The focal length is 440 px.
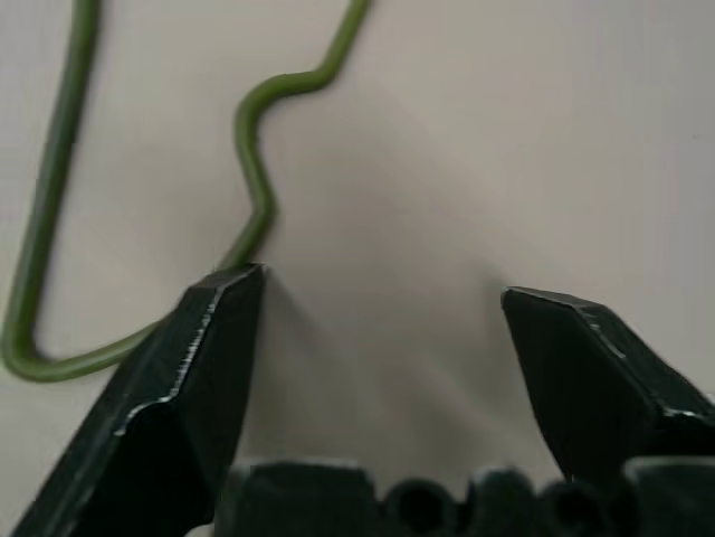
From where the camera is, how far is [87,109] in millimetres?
95

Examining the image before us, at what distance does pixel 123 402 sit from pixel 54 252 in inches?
1.99

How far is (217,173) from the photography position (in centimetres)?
9.8

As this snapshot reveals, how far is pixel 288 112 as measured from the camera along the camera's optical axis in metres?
0.104

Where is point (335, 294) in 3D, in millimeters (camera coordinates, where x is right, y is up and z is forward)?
(-4, -6, 102)

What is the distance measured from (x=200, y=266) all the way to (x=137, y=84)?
0.140 feet

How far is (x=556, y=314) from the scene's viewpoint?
7.9cm

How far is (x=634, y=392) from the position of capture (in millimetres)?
61

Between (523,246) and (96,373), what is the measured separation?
10.4 centimetres

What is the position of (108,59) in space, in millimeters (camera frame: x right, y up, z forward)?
(-53, 45, 96)

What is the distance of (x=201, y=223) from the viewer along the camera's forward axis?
97 mm

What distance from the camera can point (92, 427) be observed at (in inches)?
2.17

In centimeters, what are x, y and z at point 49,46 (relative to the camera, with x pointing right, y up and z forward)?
(-6.4, 4.7, 9.4)

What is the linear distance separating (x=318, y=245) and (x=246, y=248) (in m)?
0.016

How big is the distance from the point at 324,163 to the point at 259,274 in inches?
1.20

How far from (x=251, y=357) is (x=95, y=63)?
73 mm

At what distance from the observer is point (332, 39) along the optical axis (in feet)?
0.358

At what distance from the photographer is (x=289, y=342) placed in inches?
3.88
